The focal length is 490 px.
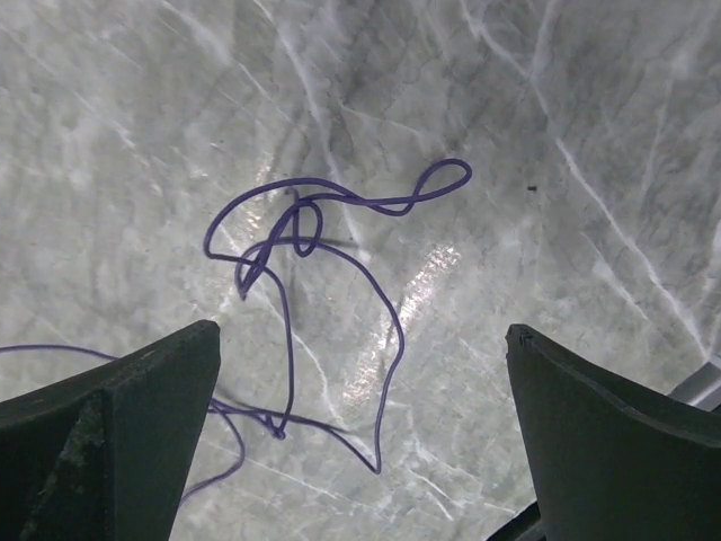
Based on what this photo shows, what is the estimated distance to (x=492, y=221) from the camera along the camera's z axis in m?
0.17

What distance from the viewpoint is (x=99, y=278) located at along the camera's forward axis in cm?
19.8

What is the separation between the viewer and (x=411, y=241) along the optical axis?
179 mm

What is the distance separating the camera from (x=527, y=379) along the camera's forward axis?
0.12m

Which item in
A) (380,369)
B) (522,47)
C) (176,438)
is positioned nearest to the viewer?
(176,438)

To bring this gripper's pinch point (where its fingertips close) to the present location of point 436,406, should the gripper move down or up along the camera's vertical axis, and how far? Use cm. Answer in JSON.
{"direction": "down", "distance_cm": 4.1}

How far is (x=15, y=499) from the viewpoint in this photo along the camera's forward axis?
0.222 ft

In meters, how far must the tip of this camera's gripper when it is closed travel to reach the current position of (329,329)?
0.05

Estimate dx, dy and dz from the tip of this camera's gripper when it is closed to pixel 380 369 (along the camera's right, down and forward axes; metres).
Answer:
(0.008, 0.024, 0.057)

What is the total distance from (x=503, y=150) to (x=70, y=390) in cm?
13.8

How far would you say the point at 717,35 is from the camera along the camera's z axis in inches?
5.55

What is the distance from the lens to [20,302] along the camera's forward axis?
206mm

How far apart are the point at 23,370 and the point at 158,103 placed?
14.3 cm

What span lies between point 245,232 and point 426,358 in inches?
3.48

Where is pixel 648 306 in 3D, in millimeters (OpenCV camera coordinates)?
(111, 14, 183)

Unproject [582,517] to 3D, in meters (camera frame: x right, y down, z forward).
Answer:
(0.042, 0.047, 0.090)

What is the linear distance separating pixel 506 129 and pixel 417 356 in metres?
0.10

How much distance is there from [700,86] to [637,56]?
2.3 cm

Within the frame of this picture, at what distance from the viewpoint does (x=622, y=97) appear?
0.15 meters

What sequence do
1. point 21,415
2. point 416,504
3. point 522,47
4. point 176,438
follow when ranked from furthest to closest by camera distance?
point 416,504 > point 522,47 > point 176,438 > point 21,415

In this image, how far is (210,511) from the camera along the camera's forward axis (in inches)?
10.09

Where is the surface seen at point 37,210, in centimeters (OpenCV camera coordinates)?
(-12.1, -2.3, 18.6)

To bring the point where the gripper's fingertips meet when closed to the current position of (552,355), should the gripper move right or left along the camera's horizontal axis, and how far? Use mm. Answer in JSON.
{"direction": "right", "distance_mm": 44}

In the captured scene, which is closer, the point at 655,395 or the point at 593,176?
the point at 655,395

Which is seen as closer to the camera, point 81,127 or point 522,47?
point 522,47

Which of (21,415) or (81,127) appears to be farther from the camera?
(81,127)

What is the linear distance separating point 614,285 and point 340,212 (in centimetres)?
10.6
